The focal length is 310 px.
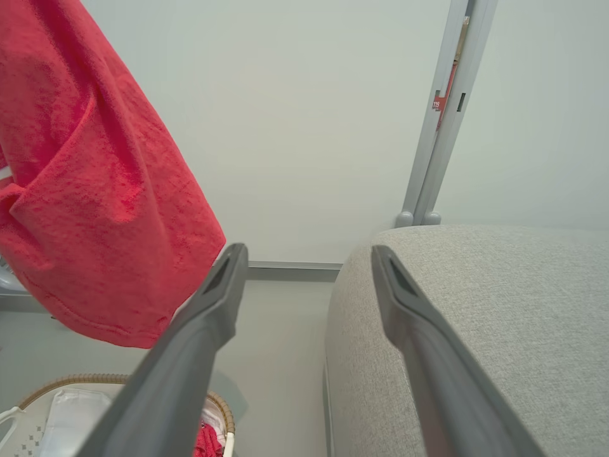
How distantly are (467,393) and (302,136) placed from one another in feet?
2.06

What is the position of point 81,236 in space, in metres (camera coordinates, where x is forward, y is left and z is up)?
(0.212, 0.157, -0.006)

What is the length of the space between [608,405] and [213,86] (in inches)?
26.63

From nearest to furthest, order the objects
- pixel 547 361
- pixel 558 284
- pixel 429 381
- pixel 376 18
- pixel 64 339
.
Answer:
pixel 429 381
pixel 547 361
pixel 558 284
pixel 376 18
pixel 64 339

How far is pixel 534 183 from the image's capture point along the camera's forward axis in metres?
0.71

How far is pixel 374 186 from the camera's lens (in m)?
0.71

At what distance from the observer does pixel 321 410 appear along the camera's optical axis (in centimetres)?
56.0

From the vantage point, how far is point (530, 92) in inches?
24.14

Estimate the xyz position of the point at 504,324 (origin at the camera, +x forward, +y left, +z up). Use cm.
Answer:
(28.6, -18.4, -8.8)

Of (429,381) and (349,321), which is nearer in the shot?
(429,381)

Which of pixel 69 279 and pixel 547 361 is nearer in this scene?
pixel 69 279

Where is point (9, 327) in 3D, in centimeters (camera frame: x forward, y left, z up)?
(66.4, 66.9, -22.5)

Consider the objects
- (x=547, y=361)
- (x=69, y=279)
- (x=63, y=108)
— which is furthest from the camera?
(x=547, y=361)

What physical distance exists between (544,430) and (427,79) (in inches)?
23.11

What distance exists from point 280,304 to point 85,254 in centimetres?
59.5

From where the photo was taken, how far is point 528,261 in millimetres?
366

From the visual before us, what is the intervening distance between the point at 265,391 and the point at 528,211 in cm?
72.8

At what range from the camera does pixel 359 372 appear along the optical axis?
319mm

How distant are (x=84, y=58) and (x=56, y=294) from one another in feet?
0.56

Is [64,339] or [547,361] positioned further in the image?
[64,339]

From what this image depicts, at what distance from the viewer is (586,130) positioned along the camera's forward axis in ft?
2.13

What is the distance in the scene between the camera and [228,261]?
0.10 m

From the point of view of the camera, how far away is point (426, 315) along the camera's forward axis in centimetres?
7.7
